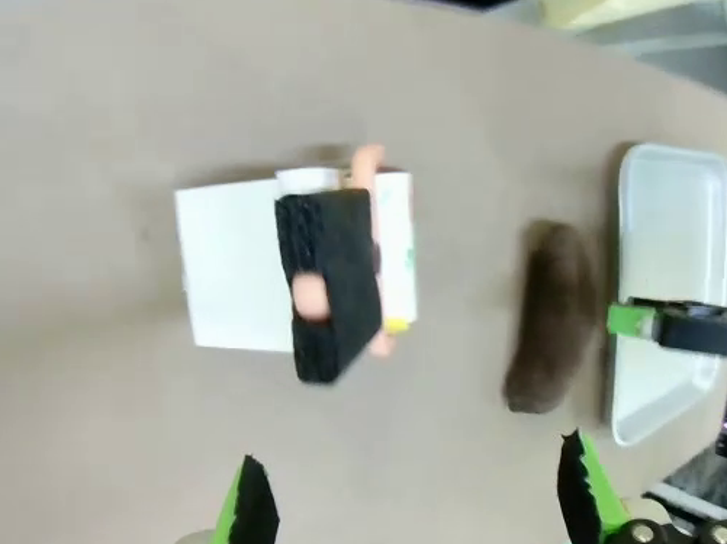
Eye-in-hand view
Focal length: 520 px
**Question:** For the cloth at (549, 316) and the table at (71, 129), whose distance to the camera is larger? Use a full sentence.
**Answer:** Comparing the table at (71, 129) and the cloth at (549, 316), the more distant object is the cloth.

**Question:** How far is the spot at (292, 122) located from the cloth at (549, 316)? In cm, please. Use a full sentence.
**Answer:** distance from the spot at (292, 122) to the cloth at (549, 316) is roughly 28.1 cm

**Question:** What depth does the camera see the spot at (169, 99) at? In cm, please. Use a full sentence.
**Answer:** From where the picture was taken, the spot at (169, 99) is about 31.2 cm away.

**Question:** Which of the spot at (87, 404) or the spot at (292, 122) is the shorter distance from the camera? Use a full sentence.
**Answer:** Looking at the spot at (87, 404) and the spot at (292, 122), the camera sits closer to the spot at (87, 404).

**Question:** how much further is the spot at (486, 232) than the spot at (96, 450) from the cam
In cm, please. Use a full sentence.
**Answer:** The extra depth of the spot at (486, 232) over the spot at (96, 450) is 13.8 cm.

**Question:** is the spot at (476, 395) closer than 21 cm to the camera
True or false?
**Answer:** false

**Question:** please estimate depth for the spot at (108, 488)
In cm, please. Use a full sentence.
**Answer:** Looking through the camera, the spot at (108, 488) is about 31.4 cm away.

